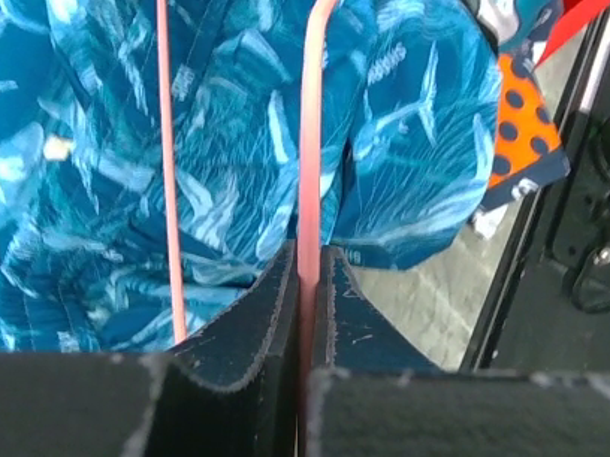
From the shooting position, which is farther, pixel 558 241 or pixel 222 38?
pixel 558 241

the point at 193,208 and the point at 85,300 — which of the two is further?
the point at 85,300

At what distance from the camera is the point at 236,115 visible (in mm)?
286

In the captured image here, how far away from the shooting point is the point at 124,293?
1.067 ft

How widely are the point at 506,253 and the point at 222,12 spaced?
24.6cm

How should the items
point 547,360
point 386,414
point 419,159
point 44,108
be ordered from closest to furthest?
point 386,414
point 419,159
point 44,108
point 547,360

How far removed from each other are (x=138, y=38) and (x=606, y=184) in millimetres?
327

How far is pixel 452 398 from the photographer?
0.108 ft

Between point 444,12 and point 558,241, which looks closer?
point 444,12

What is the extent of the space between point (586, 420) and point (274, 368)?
0.047 meters

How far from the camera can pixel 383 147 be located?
282mm

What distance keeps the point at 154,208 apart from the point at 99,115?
0.053 metres

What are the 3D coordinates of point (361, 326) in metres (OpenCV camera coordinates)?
(0.009, 0.015, 0.092)

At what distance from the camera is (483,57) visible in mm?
301

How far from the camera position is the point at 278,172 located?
272 mm

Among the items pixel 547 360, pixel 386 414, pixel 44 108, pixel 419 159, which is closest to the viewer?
pixel 386 414

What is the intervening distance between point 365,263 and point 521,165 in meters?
0.103

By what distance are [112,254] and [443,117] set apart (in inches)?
7.49

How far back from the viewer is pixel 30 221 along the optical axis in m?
0.311

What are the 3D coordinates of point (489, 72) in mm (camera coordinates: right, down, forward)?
(98, -83, 299)

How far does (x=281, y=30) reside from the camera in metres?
0.303

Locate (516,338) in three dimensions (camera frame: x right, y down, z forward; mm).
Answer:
(141, 73, 388)

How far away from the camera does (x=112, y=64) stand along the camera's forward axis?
0.918 ft
